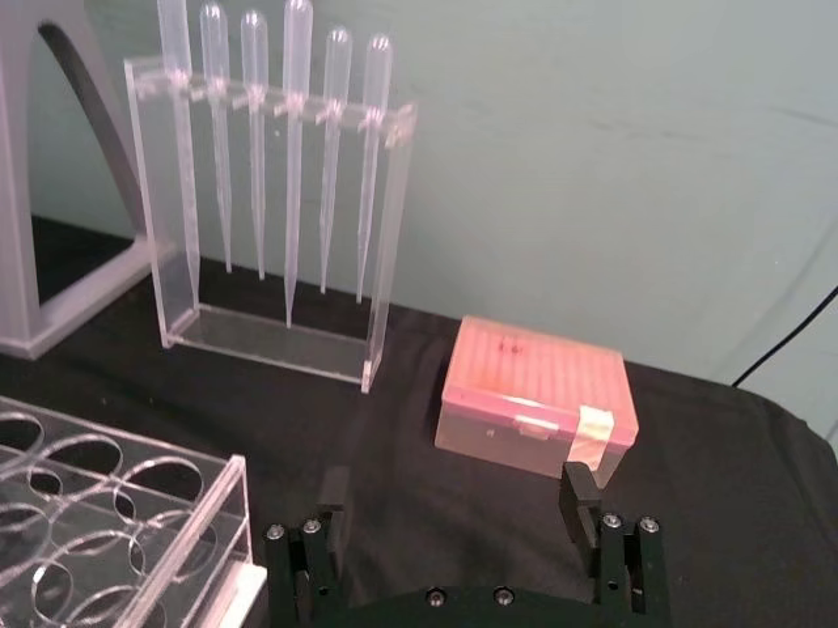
Before I do anything, I need to know how wide the pink tip box is. No need to be exact. Tell me briefly.

Width-wise, the pink tip box comes in at 0.11 m.

Find the distance between the pink tip box and the camera. No need to be exact. Tell me briefly.

Seen from the camera, the pink tip box lies at a depth of 0.31 m.

